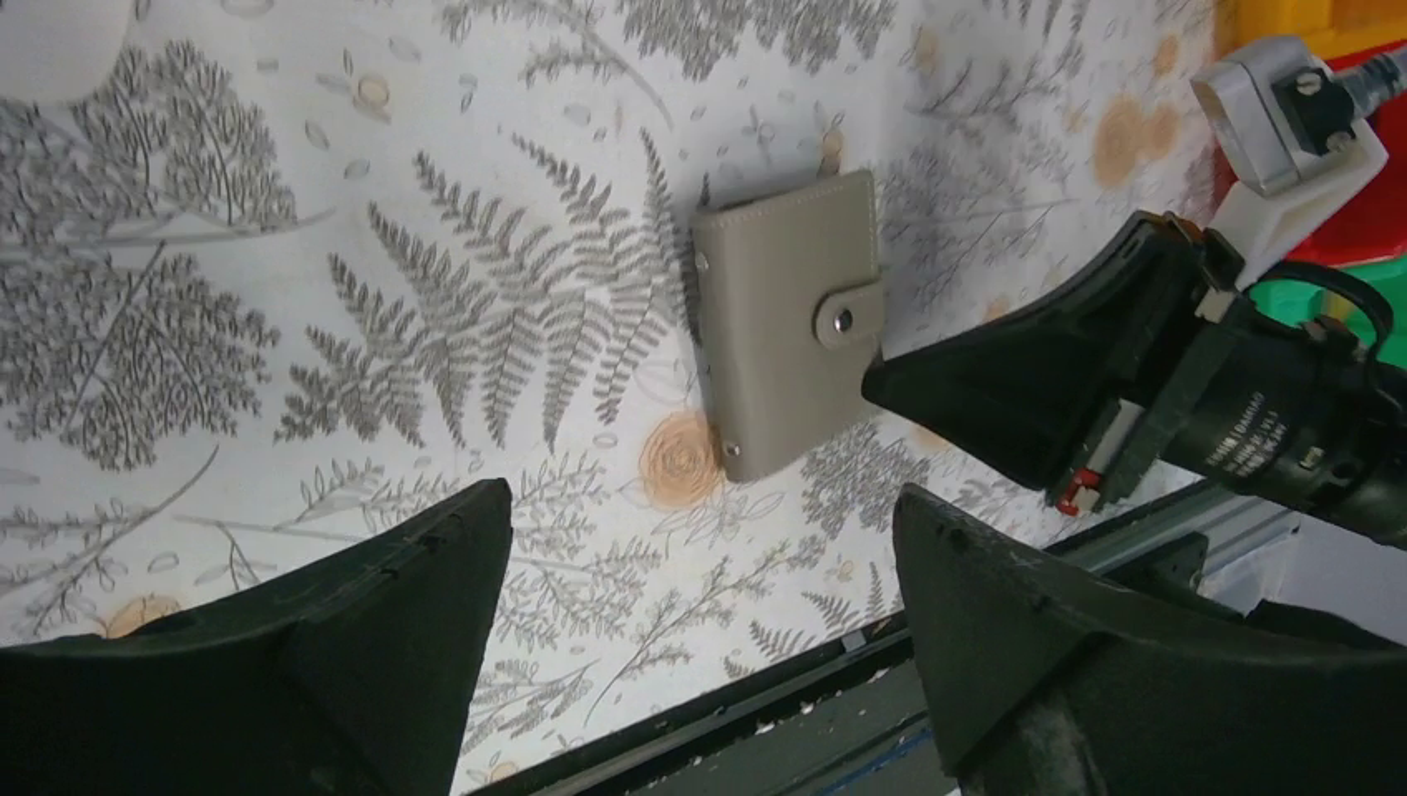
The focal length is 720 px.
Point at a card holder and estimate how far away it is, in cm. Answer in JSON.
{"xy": [783, 249], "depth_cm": 25.2}
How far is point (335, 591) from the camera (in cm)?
8.6
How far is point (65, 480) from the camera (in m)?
0.177
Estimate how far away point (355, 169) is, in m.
0.193
